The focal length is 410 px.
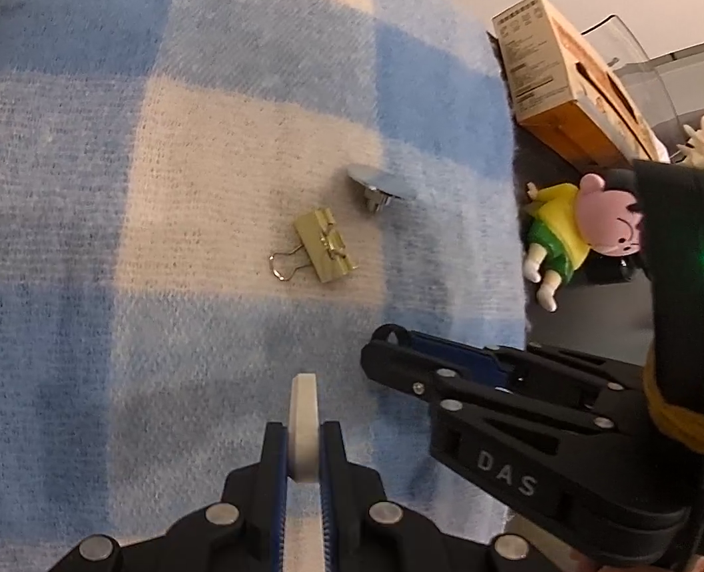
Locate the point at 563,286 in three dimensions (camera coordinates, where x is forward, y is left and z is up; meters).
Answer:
(0.328, -0.188, 0.004)

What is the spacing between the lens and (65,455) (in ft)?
0.38

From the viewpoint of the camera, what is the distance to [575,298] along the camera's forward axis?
0.34 m

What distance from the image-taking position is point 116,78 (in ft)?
0.47

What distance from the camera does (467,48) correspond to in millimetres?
288

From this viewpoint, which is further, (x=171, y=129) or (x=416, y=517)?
(x=171, y=129)

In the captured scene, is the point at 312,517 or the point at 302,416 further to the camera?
the point at 312,517

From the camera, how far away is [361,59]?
0.22 metres

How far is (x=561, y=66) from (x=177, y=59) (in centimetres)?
29.8

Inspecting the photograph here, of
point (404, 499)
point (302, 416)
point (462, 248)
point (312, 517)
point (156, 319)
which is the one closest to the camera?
point (302, 416)

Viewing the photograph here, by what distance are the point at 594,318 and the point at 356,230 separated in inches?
11.82

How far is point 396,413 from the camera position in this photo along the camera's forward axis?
20.5 cm

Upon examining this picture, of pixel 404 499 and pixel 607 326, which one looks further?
pixel 607 326

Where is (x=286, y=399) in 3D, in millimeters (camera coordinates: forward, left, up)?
(172, 28, -50)

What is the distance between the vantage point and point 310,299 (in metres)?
0.18

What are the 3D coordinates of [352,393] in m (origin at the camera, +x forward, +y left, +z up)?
(0.191, -0.001, -0.051)

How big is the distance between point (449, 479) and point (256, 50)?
0.27 m

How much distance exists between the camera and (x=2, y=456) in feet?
0.33

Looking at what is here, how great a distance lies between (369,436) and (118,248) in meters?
0.15

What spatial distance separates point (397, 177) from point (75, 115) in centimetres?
16.4

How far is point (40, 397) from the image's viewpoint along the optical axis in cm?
11.5

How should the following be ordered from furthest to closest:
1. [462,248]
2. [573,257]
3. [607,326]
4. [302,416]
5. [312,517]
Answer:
[607,326]
[573,257]
[462,248]
[312,517]
[302,416]

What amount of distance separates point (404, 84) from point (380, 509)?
0.24m
